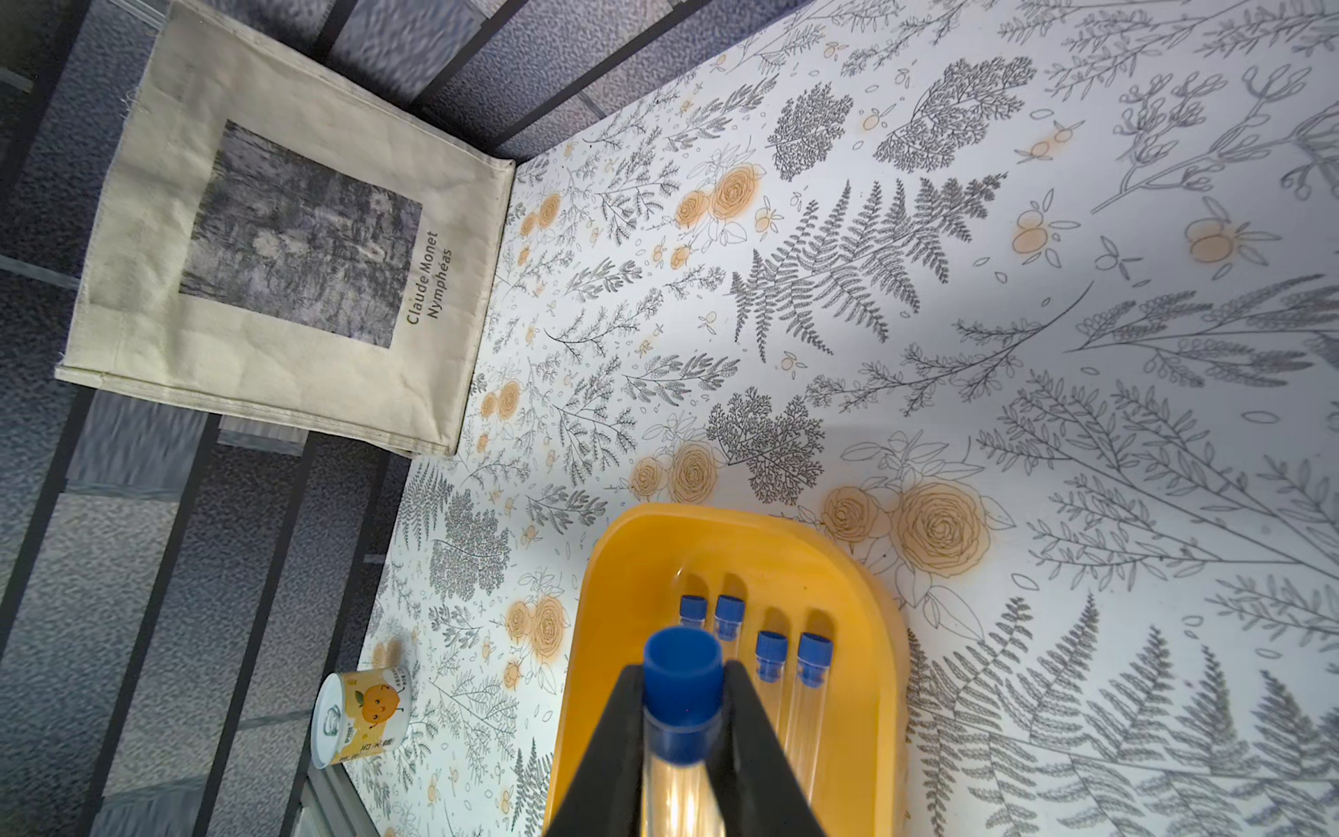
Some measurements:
[request] Ignore everything else; how wide is the blue cap at (681, 658)?
[reply] 1.4 cm
[request] Which is at less depth: the blue cap at (681, 658) or the small can?
[reply] The blue cap
[request] In three-dimensional space, how far apart are the yellow tray at (671, 550) and the small can at (365, 702)?
[reply] 38.6 cm
